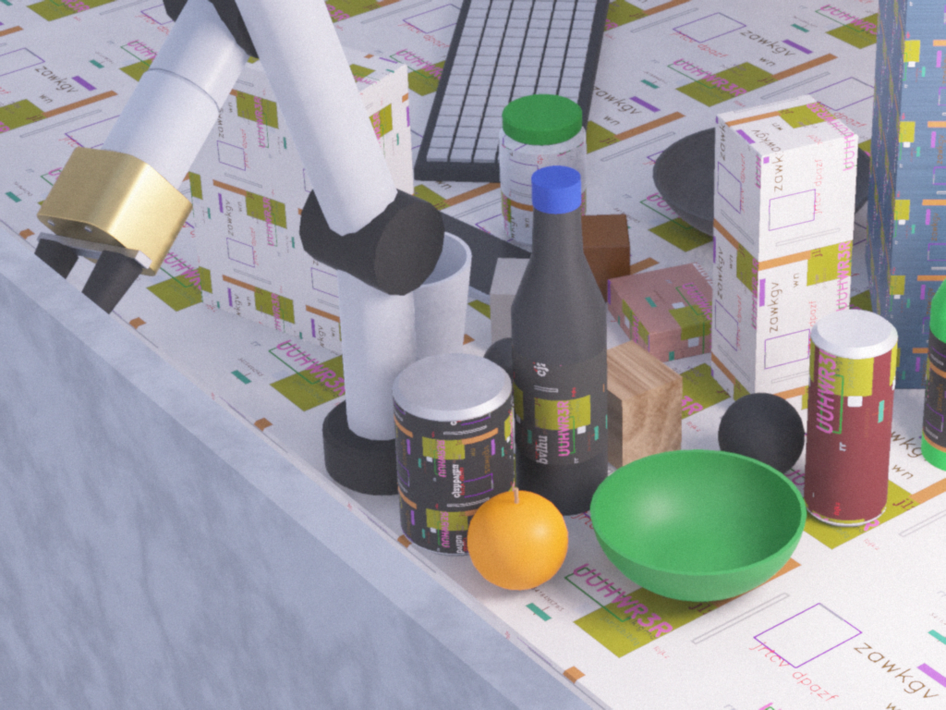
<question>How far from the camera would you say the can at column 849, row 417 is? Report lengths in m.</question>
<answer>1.58 metres</answer>
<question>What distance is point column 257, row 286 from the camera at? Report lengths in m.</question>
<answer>1.84 metres</answer>
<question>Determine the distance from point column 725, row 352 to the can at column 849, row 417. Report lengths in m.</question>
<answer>0.19 metres</answer>
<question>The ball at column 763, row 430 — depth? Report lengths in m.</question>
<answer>1.64 metres</answer>
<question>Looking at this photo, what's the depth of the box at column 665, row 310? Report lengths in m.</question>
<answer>1.81 metres</answer>
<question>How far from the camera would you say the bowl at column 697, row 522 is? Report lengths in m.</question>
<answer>1.62 metres</answer>
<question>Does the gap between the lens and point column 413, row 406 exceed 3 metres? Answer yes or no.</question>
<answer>No</answer>
